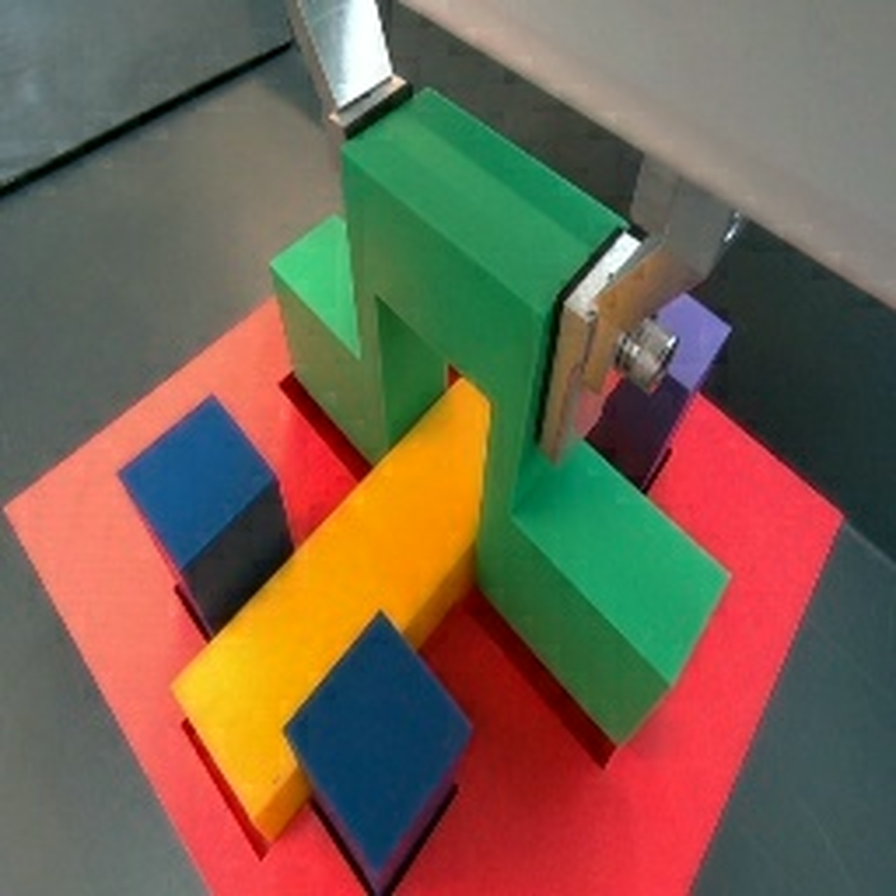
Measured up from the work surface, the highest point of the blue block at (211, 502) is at 11 cm.
